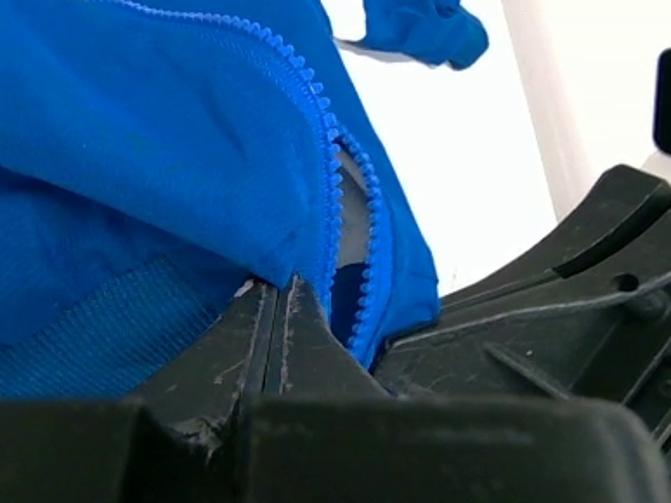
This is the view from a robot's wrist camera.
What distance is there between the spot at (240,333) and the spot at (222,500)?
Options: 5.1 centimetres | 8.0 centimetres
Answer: 5.1 centimetres
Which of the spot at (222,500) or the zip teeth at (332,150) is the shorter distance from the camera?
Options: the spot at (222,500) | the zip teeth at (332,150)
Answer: the spot at (222,500)
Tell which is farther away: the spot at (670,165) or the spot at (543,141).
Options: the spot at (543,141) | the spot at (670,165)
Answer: the spot at (543,141)
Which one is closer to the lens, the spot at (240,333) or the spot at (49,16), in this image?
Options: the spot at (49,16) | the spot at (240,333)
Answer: the spot at (240,333)
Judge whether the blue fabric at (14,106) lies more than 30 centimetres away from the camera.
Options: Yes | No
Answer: No
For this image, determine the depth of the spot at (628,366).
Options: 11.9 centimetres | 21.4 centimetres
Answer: 21.4 centimetres
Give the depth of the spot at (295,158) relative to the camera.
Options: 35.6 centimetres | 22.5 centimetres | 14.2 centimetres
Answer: 14.2 centimetres
